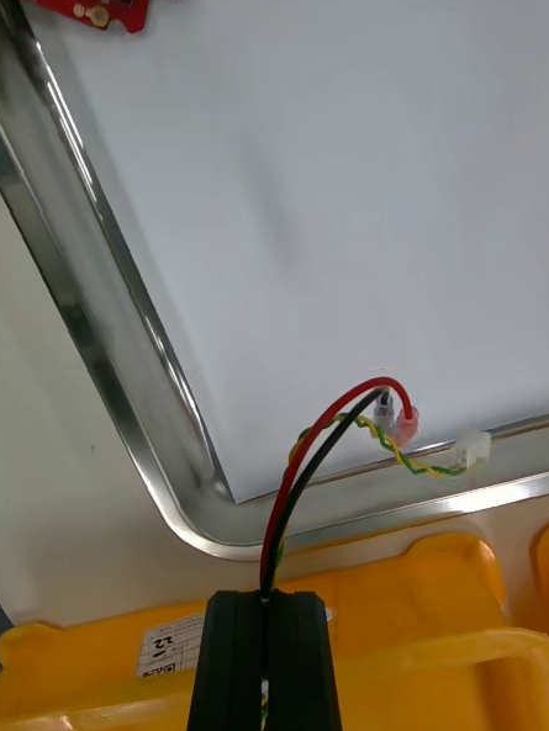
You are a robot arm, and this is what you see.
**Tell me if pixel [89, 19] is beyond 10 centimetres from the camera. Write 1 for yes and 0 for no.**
1

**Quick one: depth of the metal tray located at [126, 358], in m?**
0.197 metres.

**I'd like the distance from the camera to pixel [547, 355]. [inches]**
Depth: 8.3 inches.

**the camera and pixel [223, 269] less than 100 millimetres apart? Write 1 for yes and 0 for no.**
0

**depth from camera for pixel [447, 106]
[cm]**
Its depth is about 17.9 centimetres.

